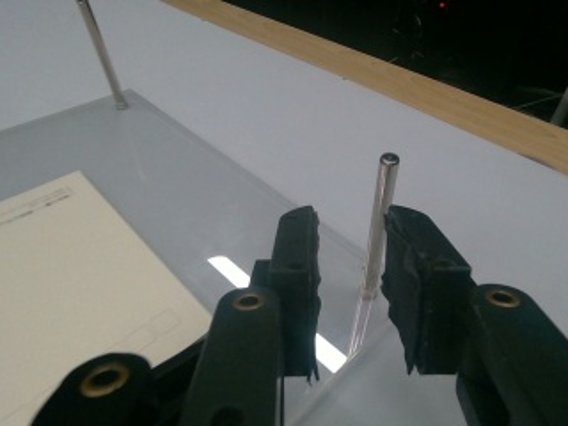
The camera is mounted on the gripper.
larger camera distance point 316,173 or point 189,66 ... point 189,66
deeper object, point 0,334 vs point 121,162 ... point 121,162
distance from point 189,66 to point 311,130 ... 0.14 metres
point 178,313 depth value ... 0.16 metres
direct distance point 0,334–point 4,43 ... 0.32 metres
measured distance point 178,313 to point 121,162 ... 0.12 metres
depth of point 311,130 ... 0.26 metres
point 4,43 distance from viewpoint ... 0.37 metres
